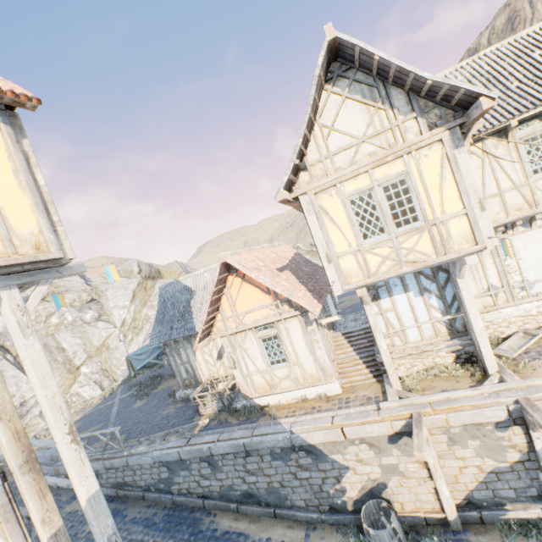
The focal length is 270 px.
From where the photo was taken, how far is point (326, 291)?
11.9 meters

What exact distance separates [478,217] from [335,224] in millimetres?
3369

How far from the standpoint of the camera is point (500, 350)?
882 centimetres

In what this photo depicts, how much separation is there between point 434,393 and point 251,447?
246 inches

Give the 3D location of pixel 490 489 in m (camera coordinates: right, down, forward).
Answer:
(5.99, 5.97, 7.39)

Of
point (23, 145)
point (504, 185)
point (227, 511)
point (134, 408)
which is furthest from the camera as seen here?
point (134, 408)

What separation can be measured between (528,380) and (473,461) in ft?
8.62

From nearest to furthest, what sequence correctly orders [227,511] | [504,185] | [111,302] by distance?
[504,185] → [227,511] → [111,302]

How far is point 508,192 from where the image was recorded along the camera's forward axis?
8.84m

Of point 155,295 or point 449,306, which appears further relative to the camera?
point 155,295

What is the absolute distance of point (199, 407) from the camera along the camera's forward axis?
40.9 feet

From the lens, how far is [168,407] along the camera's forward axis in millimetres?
14695

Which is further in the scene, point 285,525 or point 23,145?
point 285,525

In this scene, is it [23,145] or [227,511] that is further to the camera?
[227,511]

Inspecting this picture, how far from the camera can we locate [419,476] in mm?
7898

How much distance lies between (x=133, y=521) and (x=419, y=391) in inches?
458

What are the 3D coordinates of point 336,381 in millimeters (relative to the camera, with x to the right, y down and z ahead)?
(2482, 4180, 10250)

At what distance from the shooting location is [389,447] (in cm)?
803

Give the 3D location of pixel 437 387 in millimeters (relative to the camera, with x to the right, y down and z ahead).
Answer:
(5224, 3656, 8508)

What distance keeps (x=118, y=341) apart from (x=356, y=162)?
114 ft

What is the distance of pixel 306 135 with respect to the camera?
692 centimetres

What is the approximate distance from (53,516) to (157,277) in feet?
131

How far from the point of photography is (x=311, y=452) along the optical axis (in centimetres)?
880
